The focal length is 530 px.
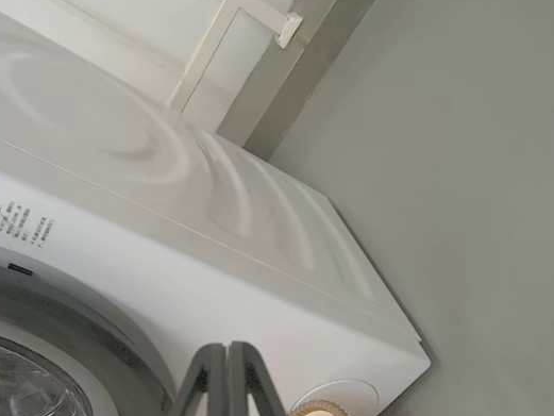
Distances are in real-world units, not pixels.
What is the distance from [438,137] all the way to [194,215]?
450mm

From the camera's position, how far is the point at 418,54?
1.015 m

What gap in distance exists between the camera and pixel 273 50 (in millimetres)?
1426

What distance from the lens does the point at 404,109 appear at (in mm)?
975

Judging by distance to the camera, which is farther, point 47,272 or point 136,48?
point 136,48

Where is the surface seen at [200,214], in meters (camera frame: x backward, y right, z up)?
(-0.576, -0.085, -0.008)

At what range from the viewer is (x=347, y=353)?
560 millimetres

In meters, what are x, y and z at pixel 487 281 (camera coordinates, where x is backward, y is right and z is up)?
(-0.645, 0.246, -0.089)

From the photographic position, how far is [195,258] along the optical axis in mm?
481

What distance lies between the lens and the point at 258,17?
1.381m

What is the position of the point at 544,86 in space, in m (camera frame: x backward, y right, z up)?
(-0.723, 0.324, 0.142)

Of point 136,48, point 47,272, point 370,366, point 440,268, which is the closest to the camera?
point 47,272

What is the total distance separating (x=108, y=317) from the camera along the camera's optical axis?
1.512 feet

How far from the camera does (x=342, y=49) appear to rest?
1.287 m

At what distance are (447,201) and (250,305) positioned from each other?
0.388 meters

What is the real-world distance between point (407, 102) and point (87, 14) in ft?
2.546

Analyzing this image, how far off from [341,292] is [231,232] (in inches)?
6.21

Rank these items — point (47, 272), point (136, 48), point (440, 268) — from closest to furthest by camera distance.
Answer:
1. point (47, 272)
2. point (440, 268)
3. point (136, 48)

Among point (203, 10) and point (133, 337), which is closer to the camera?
point (133, 337)

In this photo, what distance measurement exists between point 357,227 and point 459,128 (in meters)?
0.212

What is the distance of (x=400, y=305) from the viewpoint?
0.740m

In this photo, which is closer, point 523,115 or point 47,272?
point 47,272

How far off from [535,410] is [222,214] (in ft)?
1.259
